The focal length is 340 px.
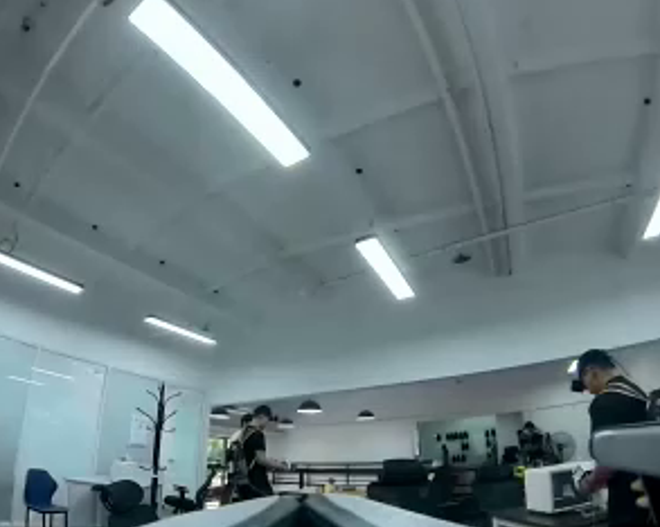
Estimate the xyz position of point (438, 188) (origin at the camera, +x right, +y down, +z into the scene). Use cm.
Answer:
(110.0, -78.8, 348.8)

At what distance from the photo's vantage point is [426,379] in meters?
4.315

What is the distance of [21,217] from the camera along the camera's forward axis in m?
3.061

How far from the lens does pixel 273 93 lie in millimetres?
2582

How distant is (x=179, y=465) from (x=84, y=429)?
185.6 cm

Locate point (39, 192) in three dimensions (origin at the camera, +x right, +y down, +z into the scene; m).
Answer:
(-3.215, -0.950, 3.130)

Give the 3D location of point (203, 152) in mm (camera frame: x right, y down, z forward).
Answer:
(-1150, -1071, 3068)

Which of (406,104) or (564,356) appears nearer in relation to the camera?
(406,104)

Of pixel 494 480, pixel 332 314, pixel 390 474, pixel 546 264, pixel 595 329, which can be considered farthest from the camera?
pixel 332 314

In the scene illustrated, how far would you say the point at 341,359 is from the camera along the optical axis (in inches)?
199.10

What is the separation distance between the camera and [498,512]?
1770 mm

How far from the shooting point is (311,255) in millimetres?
4593

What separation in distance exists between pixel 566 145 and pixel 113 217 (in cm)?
477.2

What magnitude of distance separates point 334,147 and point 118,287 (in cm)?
386.6

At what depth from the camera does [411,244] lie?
14.064 ft

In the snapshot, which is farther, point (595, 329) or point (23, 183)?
point (595, 329)

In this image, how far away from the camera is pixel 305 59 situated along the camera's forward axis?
2370 mm

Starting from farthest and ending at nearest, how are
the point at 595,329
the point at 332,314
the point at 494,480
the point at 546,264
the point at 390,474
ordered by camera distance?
the point at 332,314 → the point at 546,264 → the point at 595,329 → the point at 494,480 → the point at 390,474

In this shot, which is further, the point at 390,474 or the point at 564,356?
the point at 564,356

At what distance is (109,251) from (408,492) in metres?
4.309

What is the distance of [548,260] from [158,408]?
16.200 feet

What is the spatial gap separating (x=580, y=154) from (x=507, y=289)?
80.52 inches

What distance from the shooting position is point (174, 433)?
496.2cm
